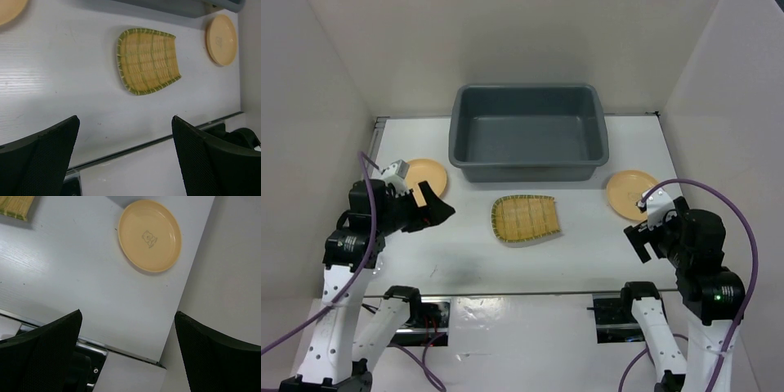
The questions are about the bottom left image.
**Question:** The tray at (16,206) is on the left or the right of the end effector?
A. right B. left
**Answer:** B

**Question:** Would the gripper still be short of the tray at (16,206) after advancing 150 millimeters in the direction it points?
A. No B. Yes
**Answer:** B

